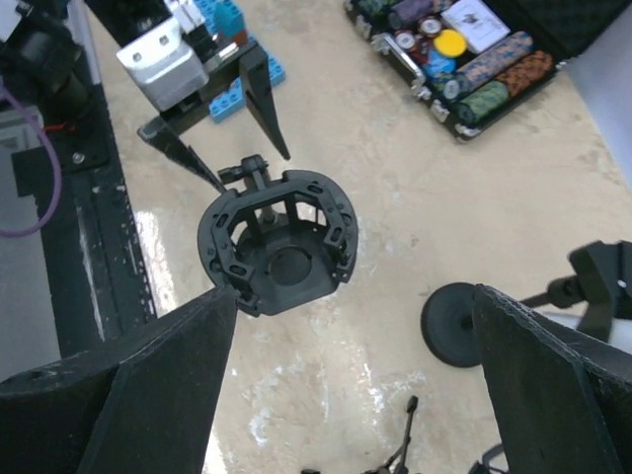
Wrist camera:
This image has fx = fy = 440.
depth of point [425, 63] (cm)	66.2
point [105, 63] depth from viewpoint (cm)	67.1
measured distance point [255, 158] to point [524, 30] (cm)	58.2
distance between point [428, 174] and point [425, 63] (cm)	17.8
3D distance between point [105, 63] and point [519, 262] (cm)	66.1
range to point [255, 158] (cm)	32.0
